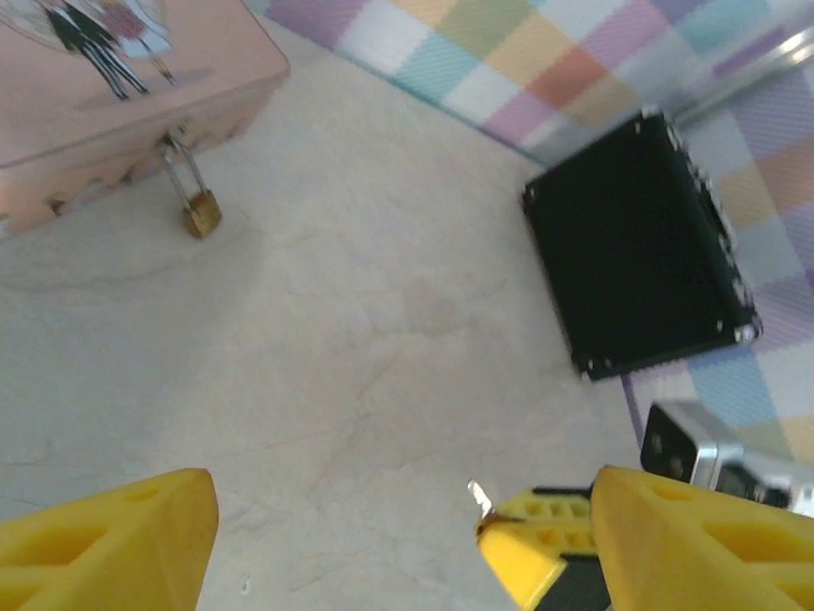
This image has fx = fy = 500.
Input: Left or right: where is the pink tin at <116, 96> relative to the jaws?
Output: Left.
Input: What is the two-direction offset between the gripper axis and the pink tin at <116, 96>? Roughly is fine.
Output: Left: 7 inches, then up: 2 inches.
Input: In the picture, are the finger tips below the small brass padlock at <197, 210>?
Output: Yes.
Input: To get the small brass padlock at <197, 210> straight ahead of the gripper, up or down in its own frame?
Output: Down.
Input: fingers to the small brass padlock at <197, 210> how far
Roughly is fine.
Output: 13 inches.
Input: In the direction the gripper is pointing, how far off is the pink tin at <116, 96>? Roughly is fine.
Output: 10 inches.
